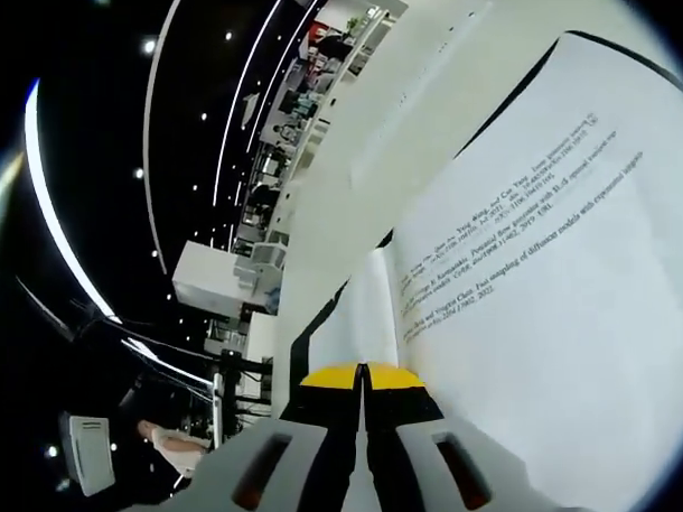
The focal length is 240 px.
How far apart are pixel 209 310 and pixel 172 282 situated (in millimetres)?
987

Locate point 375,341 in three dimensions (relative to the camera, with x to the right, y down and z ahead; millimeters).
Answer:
(20, 51, 133)

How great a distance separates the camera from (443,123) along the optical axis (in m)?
0.142

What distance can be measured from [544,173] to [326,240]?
0.979 feet

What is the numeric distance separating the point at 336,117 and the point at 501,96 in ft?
2.381

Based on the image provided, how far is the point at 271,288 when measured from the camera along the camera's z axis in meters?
3.678

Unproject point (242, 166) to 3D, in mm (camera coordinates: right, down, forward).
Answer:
(-2369, -2120, 4976)

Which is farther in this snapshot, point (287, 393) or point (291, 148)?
point (291, 148)

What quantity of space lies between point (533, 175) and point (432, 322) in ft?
0.241

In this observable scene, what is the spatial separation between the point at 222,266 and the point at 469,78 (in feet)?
15.220

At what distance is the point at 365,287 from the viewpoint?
0.164m

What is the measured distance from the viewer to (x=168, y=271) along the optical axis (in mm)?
3700

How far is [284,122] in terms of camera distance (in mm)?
4867

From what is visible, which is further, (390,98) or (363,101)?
(363,101)

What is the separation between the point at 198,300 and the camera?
13.104 ft

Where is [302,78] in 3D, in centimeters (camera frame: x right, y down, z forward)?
(-82.7, -351.0, 368.6)

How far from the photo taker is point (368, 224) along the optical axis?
0.216 metres

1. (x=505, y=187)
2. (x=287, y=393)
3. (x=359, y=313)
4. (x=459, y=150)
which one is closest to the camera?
(x=505, y=187)

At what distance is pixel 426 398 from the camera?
0.242 ft

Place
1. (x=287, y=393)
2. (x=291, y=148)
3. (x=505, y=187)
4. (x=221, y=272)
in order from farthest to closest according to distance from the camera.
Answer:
(x=291, y=148), (x=221, y=272), (x=287, y=393), (x=505, y=187)

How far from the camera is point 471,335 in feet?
0.238

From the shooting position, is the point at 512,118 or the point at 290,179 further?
the point at 290,179
